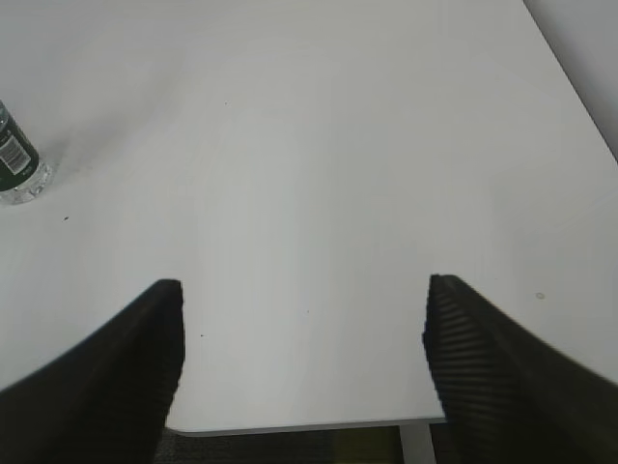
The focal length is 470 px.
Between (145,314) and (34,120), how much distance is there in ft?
1.639

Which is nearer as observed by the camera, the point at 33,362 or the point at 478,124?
the point at 33,362

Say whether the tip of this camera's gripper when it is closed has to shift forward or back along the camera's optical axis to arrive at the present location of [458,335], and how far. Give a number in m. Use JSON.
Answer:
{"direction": "back", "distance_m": 0.021}

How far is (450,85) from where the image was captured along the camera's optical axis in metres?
0.530

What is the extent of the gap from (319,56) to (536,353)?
1.729 ft

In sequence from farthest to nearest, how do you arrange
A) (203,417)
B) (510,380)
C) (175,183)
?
(175,183), (203,417), (510,380)

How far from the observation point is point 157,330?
10.1cm

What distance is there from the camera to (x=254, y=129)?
0.494 meters

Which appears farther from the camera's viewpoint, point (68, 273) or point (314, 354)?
point (68, 273)

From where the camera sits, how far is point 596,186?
1.449ft

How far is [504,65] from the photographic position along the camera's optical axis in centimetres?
54.9

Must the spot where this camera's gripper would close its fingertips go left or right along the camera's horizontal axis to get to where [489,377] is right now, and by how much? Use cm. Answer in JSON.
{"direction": "right", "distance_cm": 3.3}

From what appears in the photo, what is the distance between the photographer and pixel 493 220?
420 millimetres

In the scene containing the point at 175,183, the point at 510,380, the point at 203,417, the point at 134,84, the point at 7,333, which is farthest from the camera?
the point at 134,84

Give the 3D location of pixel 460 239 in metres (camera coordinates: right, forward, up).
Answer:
(0.128, 0.409, -0.021)

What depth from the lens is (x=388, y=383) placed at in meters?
0.339

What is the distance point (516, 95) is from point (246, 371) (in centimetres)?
40.2

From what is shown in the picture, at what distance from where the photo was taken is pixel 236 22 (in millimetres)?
609

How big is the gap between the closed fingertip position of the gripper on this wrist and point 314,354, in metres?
0.244

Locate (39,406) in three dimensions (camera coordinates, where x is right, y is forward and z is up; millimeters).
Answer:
(-39, 68, -27)

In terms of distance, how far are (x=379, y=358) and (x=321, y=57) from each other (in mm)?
364

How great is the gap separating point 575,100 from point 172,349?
1.751ft

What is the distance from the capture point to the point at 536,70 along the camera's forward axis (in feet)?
1.781

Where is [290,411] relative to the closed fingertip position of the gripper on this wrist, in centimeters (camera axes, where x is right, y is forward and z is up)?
(-1.3, 20.9, -11.1)

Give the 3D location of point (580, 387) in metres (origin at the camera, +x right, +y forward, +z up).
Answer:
(0.041, 0.072, -0.026)

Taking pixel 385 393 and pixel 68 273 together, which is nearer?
pixel 385 393

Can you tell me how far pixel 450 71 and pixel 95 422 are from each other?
1.788 ft
